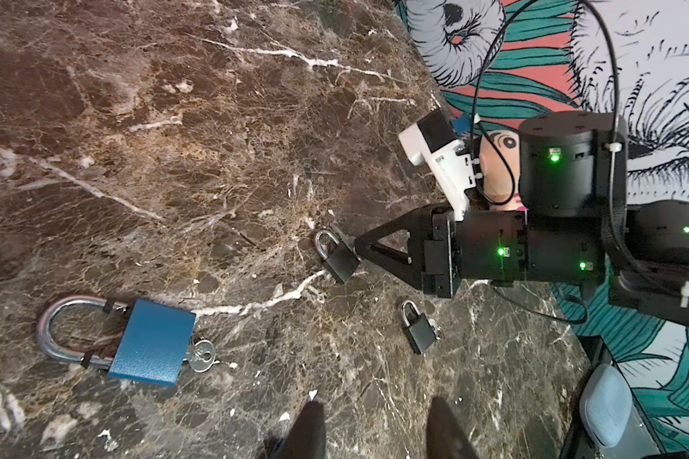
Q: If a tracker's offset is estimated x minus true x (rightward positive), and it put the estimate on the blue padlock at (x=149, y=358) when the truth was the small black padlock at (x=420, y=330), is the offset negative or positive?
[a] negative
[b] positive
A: a
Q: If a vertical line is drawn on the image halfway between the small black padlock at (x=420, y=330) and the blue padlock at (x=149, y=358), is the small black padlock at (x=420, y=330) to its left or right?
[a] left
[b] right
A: b
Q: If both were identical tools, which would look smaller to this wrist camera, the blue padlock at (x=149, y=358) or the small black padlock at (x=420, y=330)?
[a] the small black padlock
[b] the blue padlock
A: a
